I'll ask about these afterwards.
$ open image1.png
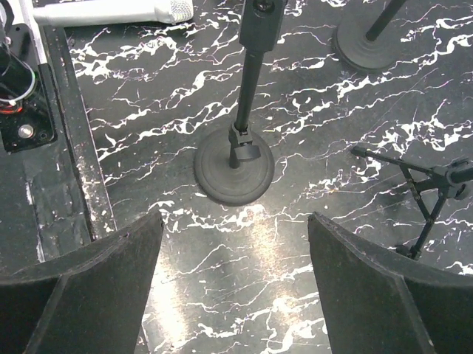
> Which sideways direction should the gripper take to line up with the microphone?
left
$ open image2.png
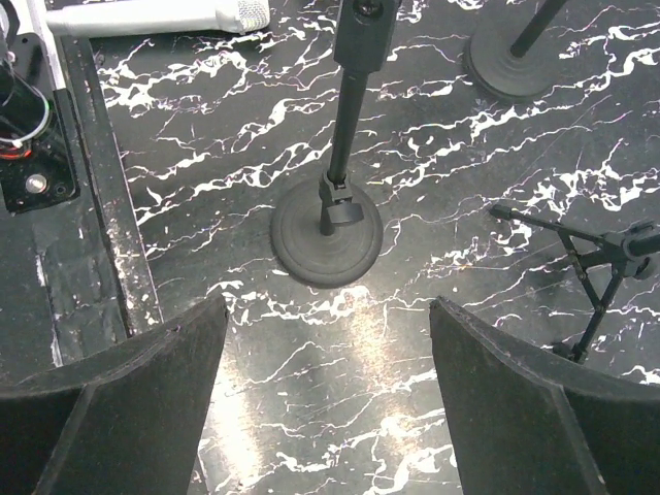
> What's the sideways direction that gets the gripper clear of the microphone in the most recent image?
right
